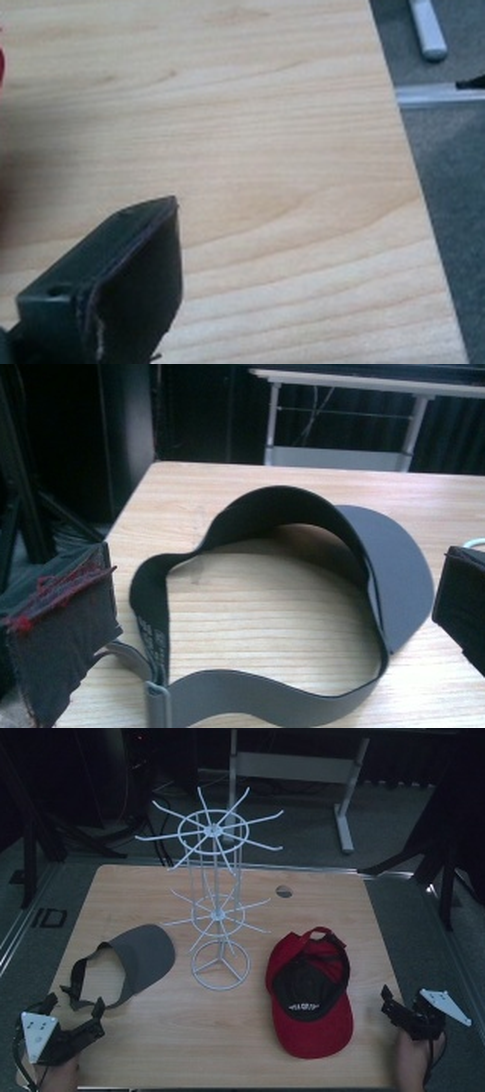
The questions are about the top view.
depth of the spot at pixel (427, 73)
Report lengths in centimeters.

131.3 centimetres.

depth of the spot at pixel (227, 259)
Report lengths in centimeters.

16.2 centimetres.

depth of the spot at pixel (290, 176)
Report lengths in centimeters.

18.7 centimetres.

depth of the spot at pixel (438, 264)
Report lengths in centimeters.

14.4 centimetres.

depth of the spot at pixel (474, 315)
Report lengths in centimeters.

75.8 centimetres.

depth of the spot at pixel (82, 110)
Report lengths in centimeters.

24.8 centimetres.

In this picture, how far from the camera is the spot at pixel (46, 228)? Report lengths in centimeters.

18.9 centimetres.

